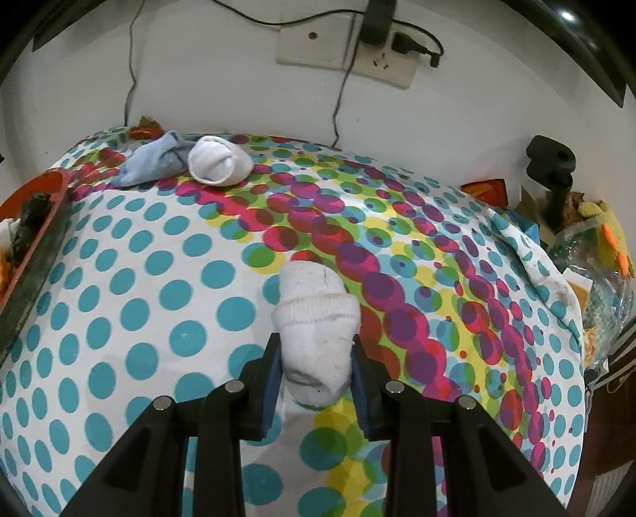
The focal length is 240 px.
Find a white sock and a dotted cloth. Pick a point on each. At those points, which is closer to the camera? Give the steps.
White sock: pixel (317, 318), depth ≈ 10.7 cm
Dotted cloth: pixel (159, 293), depth ≈ 14.3 cm
Depths: 10.7 < 14.3
Answer: white sock
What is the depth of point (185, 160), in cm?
22.5
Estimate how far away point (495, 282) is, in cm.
19.9
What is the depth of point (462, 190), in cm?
31.5
